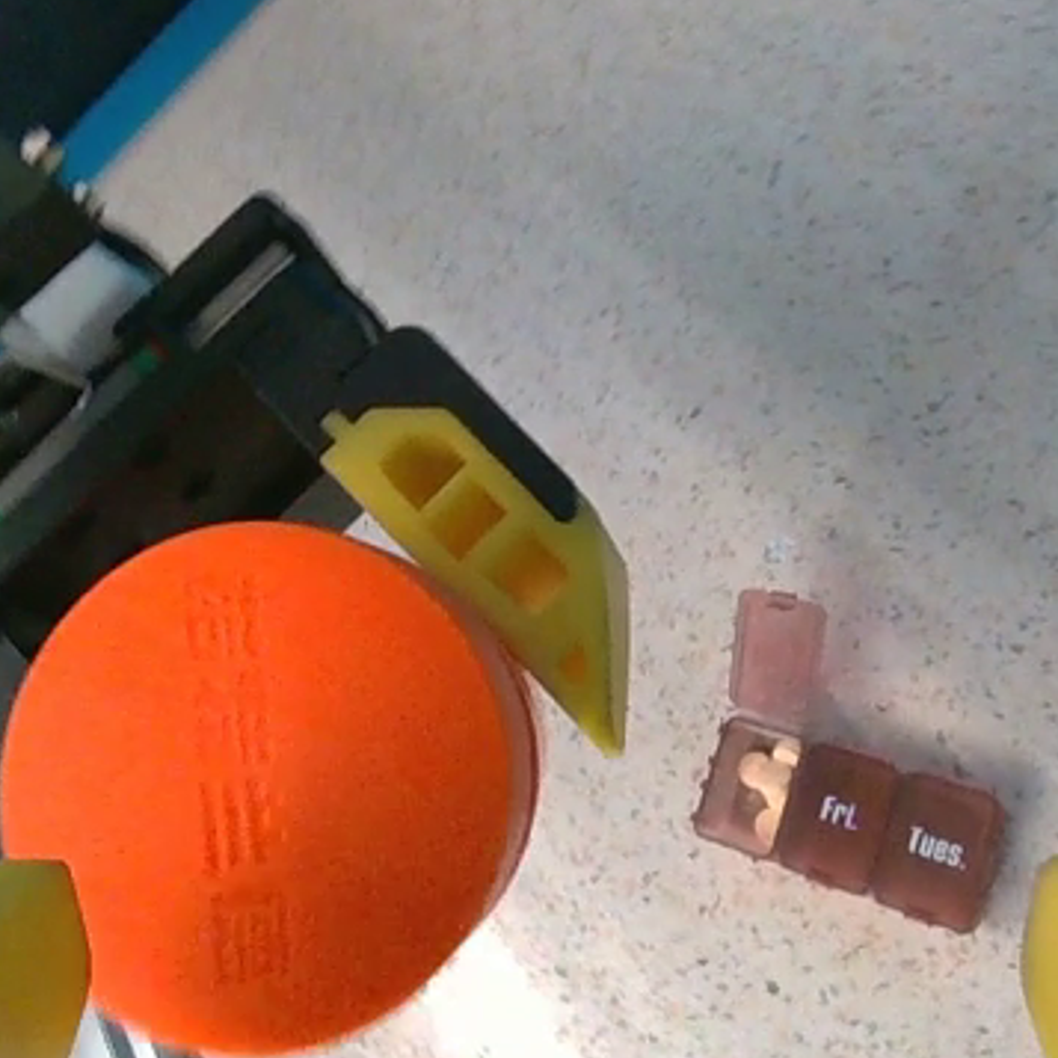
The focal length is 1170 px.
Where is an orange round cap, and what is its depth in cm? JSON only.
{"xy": [271, 742], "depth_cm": 10.8}
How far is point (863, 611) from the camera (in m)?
0.38
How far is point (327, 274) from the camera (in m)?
0.19
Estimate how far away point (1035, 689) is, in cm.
34.3
